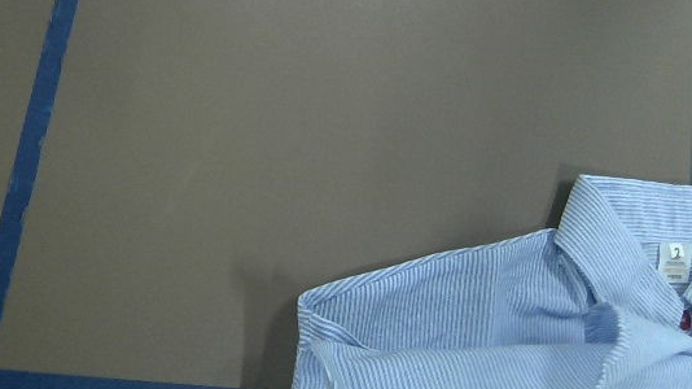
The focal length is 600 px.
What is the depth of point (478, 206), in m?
0.326
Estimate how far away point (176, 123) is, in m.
0.282
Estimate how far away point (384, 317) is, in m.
0.288
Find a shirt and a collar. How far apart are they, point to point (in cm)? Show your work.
Shirt: pixel (552, 322), depth ≈ 31.8 cm
Collar: pixel (612, 214), depth ≈ 33.6 cm
Gap in the image plane ≈ 6.8 cm
Depth gap = 33.6 − 31.8 = 1.8 cm
Distance = √(gap in the image plane² + depth gap²) = √(6.8² + 1.8²) = 7.0 cm
